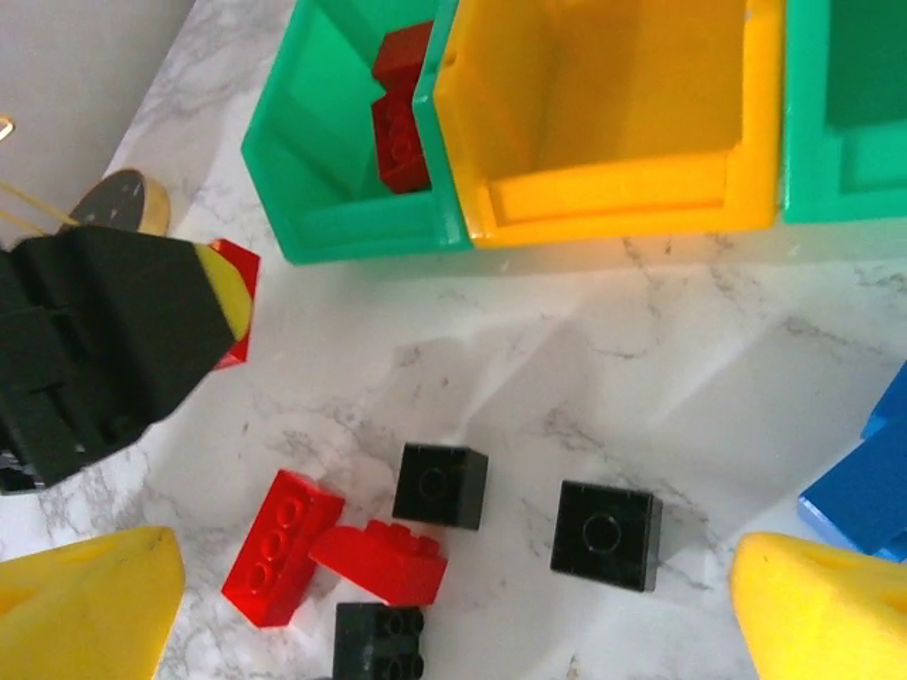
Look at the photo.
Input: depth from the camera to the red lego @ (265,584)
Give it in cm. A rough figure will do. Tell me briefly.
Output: About 25 centimeters.
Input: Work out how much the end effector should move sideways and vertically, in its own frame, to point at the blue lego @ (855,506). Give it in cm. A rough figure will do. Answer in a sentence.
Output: You'd move 10 centimeters right and 2 centimeters down.
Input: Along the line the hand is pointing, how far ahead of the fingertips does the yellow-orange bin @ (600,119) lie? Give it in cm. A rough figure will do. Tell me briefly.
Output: Around 22 centimeters to go.
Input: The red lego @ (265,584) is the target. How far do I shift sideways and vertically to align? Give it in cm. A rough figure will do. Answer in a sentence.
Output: Slide 9 centimeters left and 13 centimeters down.
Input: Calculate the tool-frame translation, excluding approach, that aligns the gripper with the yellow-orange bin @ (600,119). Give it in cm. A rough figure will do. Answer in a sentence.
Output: Shift 7 centimeters right and 6 centimeters up.
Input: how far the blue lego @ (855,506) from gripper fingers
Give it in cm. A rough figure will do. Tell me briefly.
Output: roughly 11 centimeters
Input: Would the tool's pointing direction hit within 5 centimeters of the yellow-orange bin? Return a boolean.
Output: False
